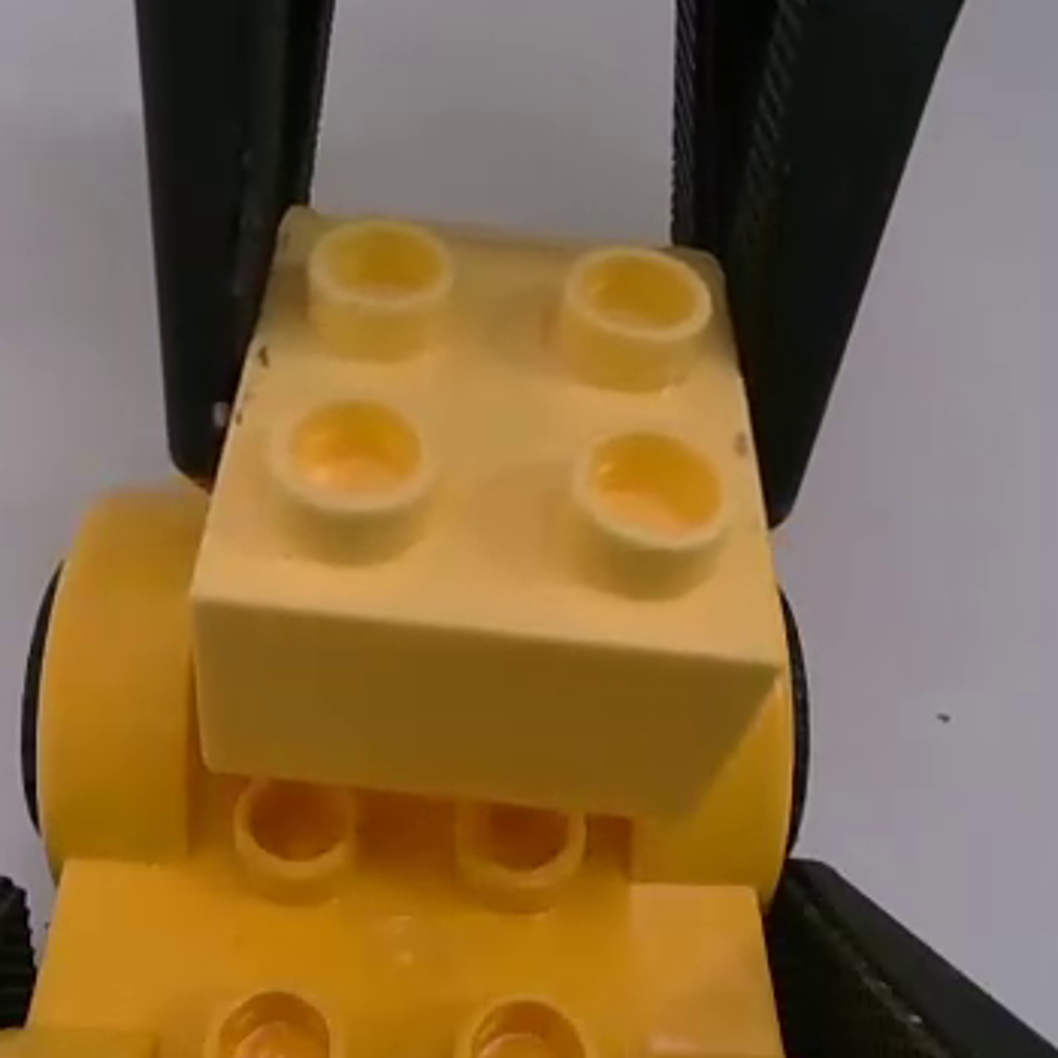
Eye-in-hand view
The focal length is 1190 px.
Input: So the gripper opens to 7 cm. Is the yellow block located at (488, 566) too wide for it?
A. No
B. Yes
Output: A
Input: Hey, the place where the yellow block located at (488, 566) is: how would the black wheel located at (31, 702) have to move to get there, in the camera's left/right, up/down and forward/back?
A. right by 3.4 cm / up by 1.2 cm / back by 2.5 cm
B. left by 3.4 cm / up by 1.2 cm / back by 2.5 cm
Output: A
